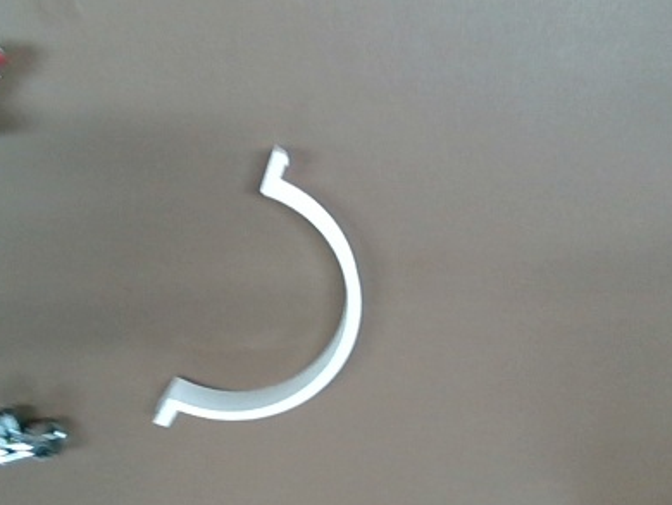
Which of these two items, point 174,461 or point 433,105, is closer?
point 433,105

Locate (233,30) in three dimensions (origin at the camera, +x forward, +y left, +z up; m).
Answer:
(0.378, 0.057, 0.123)

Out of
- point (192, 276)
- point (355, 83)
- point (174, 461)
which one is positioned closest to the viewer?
point (355, 83)

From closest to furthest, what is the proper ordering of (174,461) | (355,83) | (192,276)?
(355,83) < (192,276) < (174,461)

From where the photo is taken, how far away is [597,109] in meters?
0.402

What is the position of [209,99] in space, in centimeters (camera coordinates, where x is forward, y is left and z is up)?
(38.7, 7.3, 8.8)

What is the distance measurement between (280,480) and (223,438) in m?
0.052

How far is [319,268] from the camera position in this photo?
1.377 feet

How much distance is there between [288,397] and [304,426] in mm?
36

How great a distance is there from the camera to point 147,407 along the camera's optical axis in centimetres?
44.1

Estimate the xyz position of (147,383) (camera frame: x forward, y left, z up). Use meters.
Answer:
(0.436, 0.126, -0.087)

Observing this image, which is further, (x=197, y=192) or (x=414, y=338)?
(x=414, y=338)

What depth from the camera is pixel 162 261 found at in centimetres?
41.3

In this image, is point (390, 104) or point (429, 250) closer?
point (390, 104)

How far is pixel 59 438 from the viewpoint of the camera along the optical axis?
43.5 centimetres

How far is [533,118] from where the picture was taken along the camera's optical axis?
0.402 metres

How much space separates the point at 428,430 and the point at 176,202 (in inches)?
8.97

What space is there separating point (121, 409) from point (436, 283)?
226 mm

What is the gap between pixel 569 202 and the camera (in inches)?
16.41

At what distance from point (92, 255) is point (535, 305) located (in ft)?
0.929

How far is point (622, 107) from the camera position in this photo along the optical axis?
40.2 centimetres

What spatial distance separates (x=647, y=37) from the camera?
39.2 cm

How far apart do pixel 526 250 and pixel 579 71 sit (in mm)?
109
